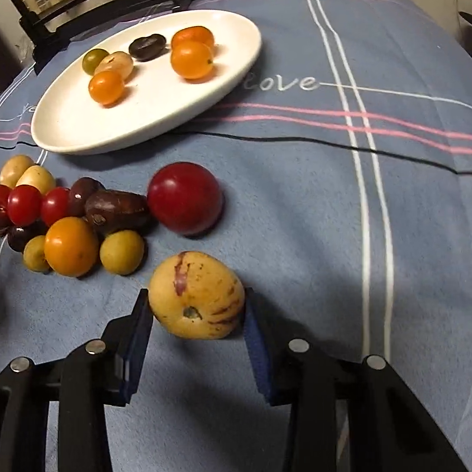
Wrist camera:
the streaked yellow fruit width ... 4.1 cm
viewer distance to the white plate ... 16.3 cm
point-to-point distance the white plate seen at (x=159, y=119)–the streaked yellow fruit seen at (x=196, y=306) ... 12.2 cm
